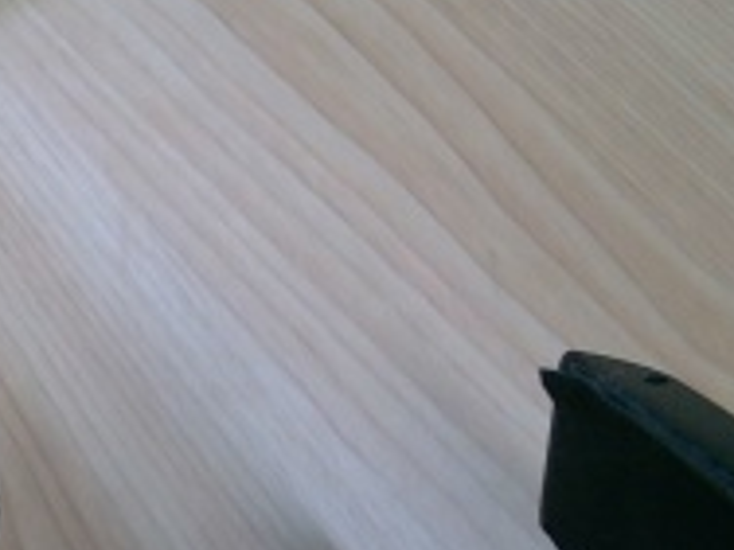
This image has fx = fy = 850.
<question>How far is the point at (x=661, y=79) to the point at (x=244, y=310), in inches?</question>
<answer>Roughly 4.5 inches.</answer>
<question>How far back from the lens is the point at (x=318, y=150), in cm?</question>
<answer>Its depth is about 16.5 centimetres.</answer>
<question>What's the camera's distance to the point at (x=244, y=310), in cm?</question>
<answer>It's about 14.3 centimetres away.</answer>
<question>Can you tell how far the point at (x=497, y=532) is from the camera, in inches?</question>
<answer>Depth: 5.5 inches.</answer>
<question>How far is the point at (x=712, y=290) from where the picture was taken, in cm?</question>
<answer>Somewhere near 18.0 centimetres.</answer>
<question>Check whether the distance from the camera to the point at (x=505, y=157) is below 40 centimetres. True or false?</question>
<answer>true</answer>
